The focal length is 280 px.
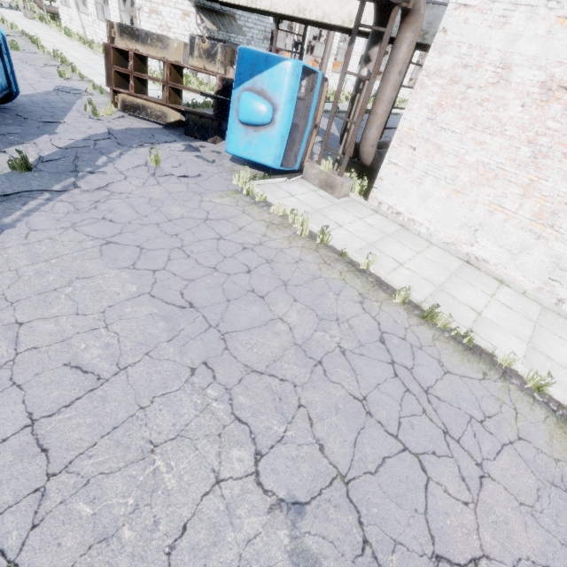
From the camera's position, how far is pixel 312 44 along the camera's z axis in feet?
156

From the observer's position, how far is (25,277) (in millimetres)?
4590

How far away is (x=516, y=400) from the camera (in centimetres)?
469

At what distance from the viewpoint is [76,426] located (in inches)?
126

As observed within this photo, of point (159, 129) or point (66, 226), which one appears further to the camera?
point (159, 129)

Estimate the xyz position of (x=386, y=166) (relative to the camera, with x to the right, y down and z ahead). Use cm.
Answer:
(321, -362, 880)

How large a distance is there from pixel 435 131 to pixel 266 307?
22.1 feet

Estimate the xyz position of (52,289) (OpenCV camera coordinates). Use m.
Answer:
(-3.69, 0.09, 4.53)

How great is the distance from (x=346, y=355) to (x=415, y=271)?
359cm

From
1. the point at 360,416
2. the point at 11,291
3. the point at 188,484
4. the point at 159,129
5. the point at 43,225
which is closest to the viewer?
the point at 188,484

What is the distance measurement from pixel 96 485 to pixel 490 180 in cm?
945

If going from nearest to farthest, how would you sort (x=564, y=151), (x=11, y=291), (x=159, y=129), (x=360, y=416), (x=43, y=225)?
(x=360, y=416) → (x=11, y=291) → (x=43, y=225) → (x=564, y=151) → (x=159, y=129)

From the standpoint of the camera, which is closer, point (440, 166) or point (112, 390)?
point (112, 390)

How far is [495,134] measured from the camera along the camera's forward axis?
672 centimetres

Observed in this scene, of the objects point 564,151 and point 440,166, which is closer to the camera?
point 564,151

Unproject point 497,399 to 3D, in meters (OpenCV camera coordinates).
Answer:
(3.50, 1.89, 4.64)

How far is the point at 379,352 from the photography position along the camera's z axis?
489 cm

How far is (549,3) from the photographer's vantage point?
5496mm

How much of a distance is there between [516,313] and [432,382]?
3.66 meters

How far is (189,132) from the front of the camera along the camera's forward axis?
36.8ft

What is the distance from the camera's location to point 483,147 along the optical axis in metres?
6.97

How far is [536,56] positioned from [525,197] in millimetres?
2833

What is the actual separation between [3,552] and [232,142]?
9302 mm
